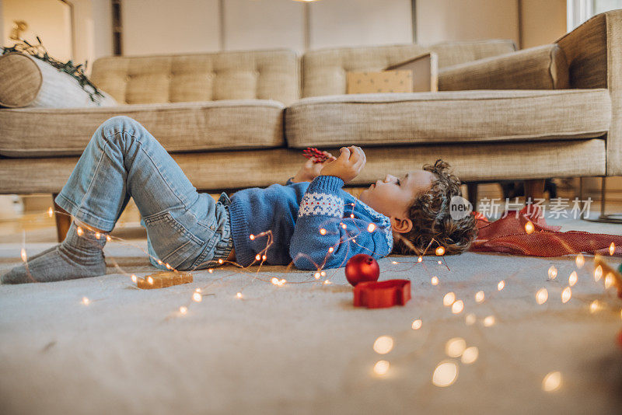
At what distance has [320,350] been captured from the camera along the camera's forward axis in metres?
0.44

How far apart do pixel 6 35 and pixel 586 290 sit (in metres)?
3.62

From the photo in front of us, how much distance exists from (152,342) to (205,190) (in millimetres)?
1022

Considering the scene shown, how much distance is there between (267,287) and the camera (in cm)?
75

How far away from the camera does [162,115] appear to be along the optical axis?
4.54 ft

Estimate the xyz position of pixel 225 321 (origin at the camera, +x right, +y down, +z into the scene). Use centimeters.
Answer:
(-12, 16, 54)

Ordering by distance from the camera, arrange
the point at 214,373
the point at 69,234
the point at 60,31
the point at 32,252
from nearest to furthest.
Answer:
the point at 214,373, the point at 69,234, the point at 32,252, the point at 60,31

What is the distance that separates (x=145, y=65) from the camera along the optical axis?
2328mm

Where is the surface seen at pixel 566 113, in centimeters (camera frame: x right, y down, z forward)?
(88, -32, 136)

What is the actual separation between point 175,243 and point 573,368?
74cm

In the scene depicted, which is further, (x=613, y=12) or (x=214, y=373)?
(x=613, y=12)

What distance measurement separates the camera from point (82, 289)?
29.5 inches

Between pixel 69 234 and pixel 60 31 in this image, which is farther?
pixel 60 31

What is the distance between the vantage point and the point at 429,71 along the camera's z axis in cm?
190

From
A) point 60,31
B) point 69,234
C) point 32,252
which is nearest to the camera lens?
point 69,234

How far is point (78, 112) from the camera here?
53.2 inches

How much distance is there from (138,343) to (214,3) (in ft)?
11.6

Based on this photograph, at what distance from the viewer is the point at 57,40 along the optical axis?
3113 mm

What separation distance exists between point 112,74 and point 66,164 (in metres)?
1.15

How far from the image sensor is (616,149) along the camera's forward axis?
55.7 inches

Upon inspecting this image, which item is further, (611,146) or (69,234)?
(611,146)

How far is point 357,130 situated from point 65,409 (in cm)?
118

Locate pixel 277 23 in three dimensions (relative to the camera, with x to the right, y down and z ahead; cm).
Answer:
(-29, -158, 339)
